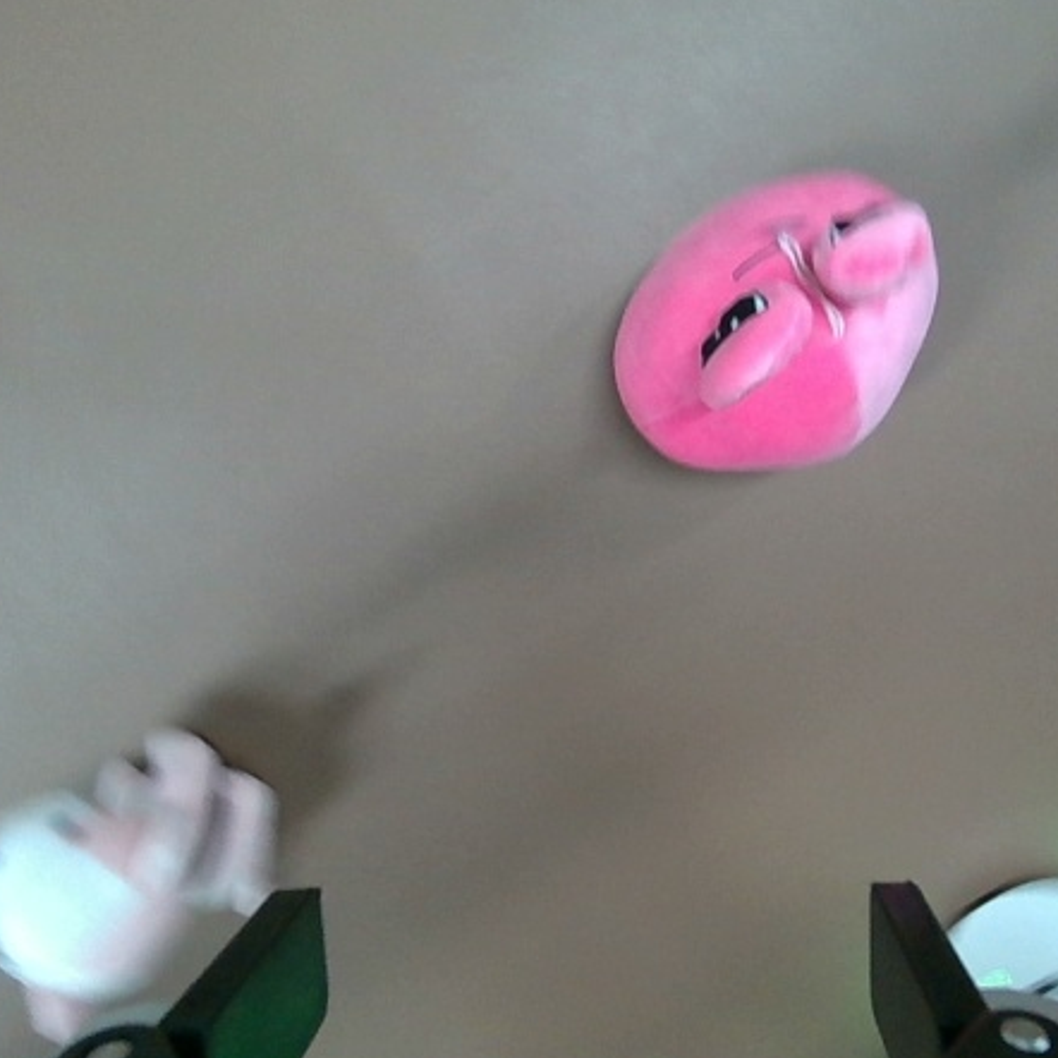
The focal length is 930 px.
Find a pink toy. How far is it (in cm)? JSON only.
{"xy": [774, 331], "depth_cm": 40.8}
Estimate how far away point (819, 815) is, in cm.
71.5
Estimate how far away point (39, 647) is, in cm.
63.4
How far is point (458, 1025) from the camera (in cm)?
76.2
